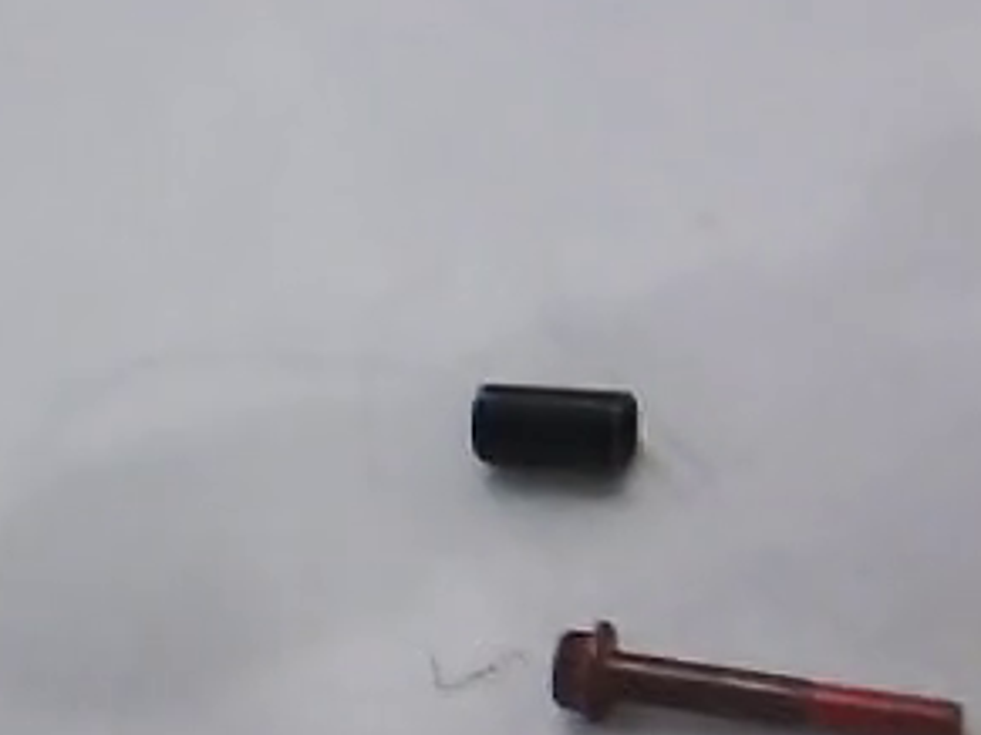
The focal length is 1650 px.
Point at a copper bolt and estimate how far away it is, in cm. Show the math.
Pixel: (601, 675)
Endpoints: (553, 668), (959, 705)
Size in pixels = sqrt((959 - 553)^2 + (705 - 668)^2) = 408 px
True size ≈ 7.2 cm
Distance = focal length * true size / size in pixels = 1650 * 7.2 / 408 = 29.1 cm
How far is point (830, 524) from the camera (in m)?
0.332
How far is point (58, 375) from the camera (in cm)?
43.0
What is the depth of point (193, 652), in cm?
36.1
